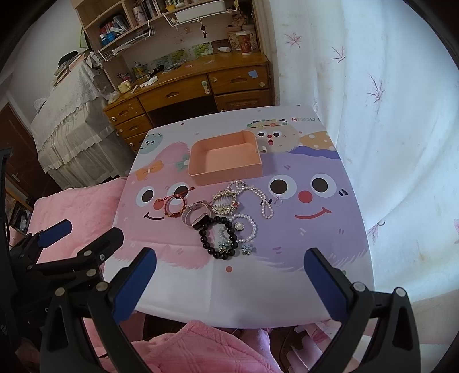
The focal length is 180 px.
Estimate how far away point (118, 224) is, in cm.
44.2
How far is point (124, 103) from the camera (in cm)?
92.5
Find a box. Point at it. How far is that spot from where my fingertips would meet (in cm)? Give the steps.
Where the fingertips would meet: pixel (231, 245), depth ≈ 12.9 cm
Box: pixel (230, 157), depth ≈ 47.3 cm
Ahead = object depth − fingertip depth = 47.3 − 12.9 = 34.4 cm
Right of the fingertips ≈ -0.1 cm
Down from the fingertips ≈ -14.7 cm
Distance = √(ahead² + right² + down²) = √(34.4² + (-0.1)² + (-14.7)²) = 37.4 cm
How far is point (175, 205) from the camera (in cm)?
43.1
